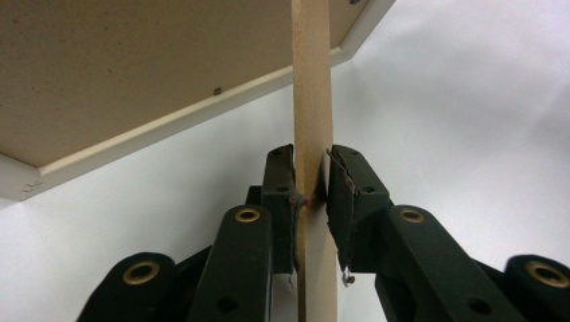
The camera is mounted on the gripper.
From the camera's viewpoint, the closer of the thin board at x=311, y=101 and the point at x=57, y=294 is the thin board at x=311, y=101.
The range from the camera to the point at x=104, y=57 is 0.118 m.
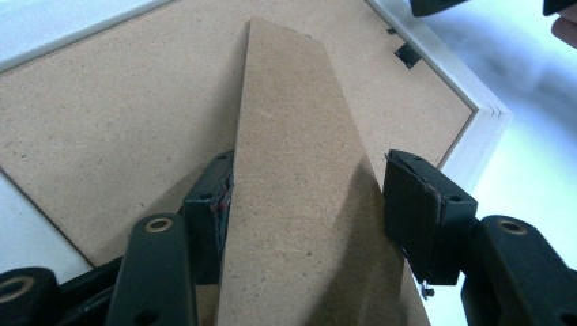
From the camera's viewpoint, the closer of the stand leg at x=300, y=169 and the point at x=496, y=234 is the point at x=496, y=234.
The range from the camera to the point at x=151, y=131 is 0.149 m.
